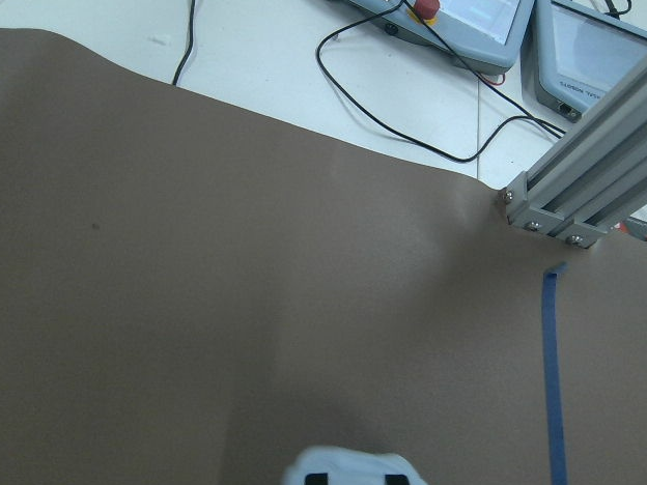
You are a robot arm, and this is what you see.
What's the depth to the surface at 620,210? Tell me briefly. The surface at 620,210 appears at a camera distance of 30.7 cm.
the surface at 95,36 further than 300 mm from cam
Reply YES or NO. YES
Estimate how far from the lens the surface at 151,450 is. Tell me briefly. The surface at 151,450 lies at roughly 21.6 cm from the camera.
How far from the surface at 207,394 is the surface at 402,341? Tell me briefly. The 3D distance between the surface at 402,341 and the surface at 207,394 comes to 11.0 cm.
